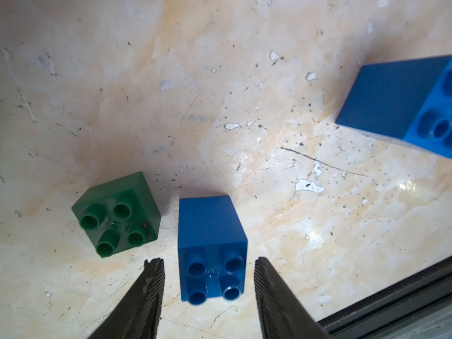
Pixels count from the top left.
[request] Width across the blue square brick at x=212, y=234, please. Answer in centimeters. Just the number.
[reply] 3.1
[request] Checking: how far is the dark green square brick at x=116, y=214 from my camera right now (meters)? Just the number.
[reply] 0.091
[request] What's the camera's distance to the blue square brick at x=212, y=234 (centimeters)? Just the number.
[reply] 8.9
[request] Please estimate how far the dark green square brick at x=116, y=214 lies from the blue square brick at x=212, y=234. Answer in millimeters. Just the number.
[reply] 47
